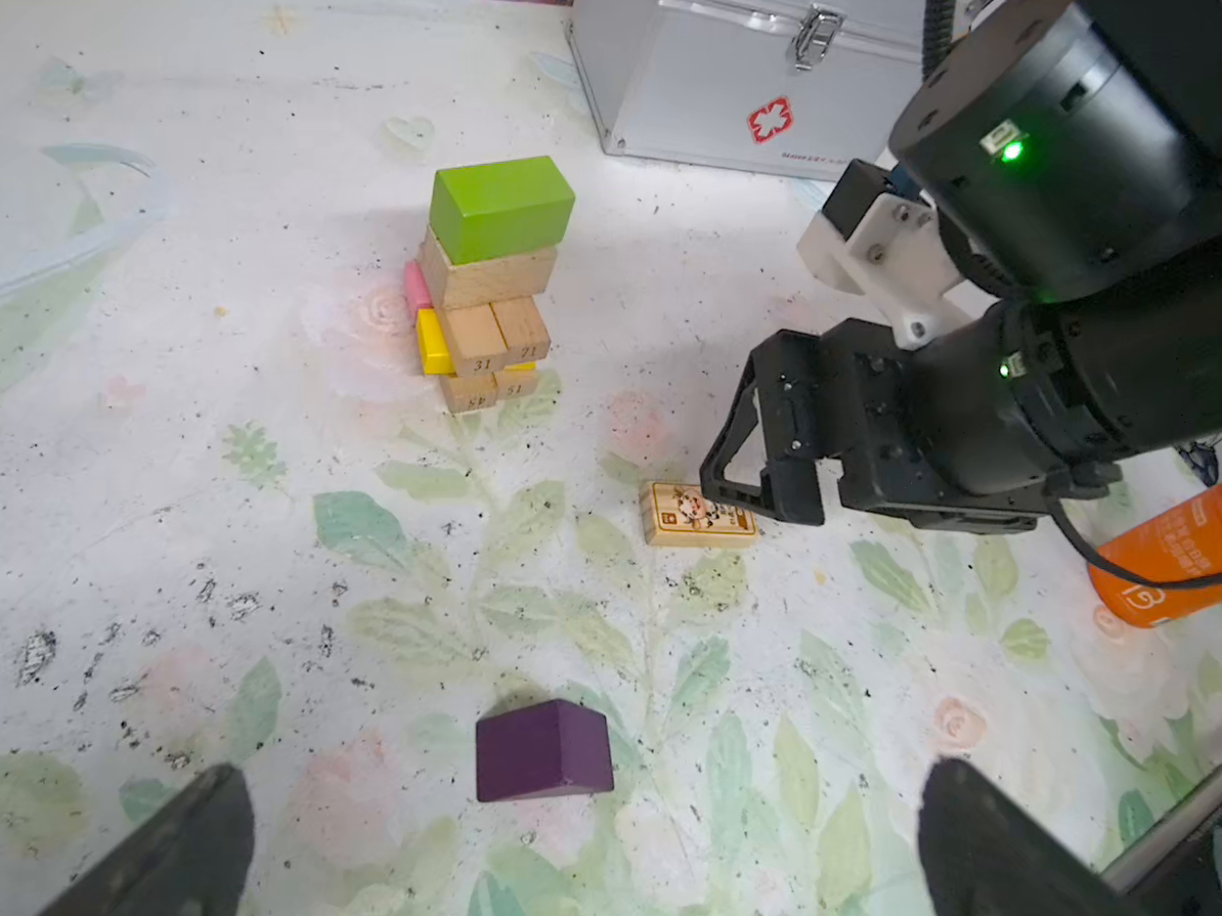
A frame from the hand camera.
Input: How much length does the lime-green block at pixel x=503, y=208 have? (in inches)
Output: It measures roughly 2.6 inches.
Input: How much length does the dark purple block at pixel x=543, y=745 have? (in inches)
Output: It measures roughly 2.2 inches.
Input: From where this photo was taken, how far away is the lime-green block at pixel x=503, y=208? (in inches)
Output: Around 12.3 inches.
